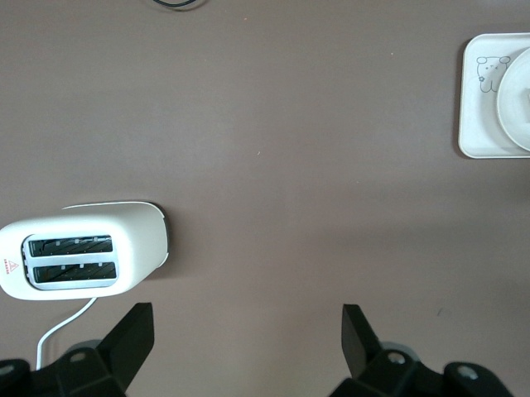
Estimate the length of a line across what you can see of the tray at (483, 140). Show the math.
Physical size ≈ 22.1 cm
Opposite edges: (494, 34), (494, 157)
Size in pixels = 157 − 34 = 123 px
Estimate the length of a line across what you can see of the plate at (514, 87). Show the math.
Physical size ≈ 14.2 cm
Opposite edges: (513, 61), (513, 141)
Size in pixels = 141 − 61 = 80 px
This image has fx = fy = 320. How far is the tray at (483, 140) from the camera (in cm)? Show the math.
Distance from the camera = focal length × physical size / size in pixels = 320 × 22.1 / 123 = 57.5 cm
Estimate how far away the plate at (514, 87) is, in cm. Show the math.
Distance from the camera = focal length × physical size / size in pixels = 320 × 14.2 / 80 = 56.8 cm
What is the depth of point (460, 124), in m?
0.596
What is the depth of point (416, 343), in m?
0.652
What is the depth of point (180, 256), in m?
0.641
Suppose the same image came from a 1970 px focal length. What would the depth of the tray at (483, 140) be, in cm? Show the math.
Distance from the camera = focal length × physical size / size in pixels = 1970 × 22.1 / 123 = 354.0 cm
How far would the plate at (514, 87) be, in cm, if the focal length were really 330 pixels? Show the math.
Distance from the camera = focal length × physical size / size in pixels = 330 × 14.2 / 80 = 58.6 cm
